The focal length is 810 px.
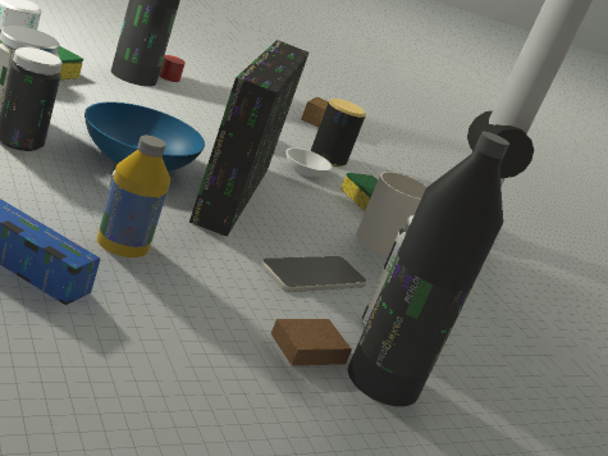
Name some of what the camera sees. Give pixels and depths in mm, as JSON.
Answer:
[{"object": "bottle", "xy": [152, 7], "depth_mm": 1480}, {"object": "bowl", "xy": [307, 159], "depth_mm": 1465}, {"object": "cylinder", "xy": [172, 68], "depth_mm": 1620}]

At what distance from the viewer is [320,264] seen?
1.120 m

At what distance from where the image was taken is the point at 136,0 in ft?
4.869

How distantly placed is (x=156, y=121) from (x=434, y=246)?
637mm

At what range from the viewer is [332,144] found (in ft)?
4.906

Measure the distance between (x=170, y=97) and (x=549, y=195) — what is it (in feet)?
2.922

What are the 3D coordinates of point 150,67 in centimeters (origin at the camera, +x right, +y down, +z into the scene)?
(-28.8, -30.2, 153.7)

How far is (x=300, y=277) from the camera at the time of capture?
3.502 ft

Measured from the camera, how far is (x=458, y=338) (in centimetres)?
108.2

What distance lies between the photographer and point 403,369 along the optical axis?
872 mm

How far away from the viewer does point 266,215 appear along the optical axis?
1.222 meters

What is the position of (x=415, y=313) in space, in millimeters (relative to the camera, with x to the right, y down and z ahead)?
(117, 89, 845)

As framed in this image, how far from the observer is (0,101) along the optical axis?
1.173 m

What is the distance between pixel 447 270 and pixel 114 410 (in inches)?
13.64
